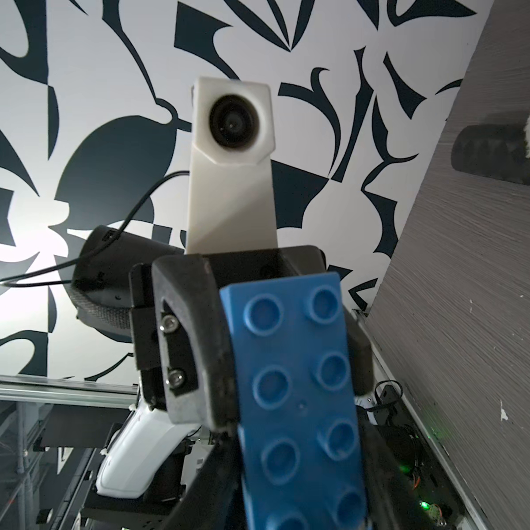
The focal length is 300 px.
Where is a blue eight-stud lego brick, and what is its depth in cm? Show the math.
Location: (300, 440)
Edge pixels: (240, 412), (353, 399)
Size in pixels = √((353 - 240)² + (412 - 399)²) = 114 px
True size ≈ 2.9 cm
Depth = focal length × true size / size in pixels = 300 × 2.9 / 114 = 7.6 cm
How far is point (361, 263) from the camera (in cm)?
66.7
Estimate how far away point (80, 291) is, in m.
0.20
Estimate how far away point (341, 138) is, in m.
0.57
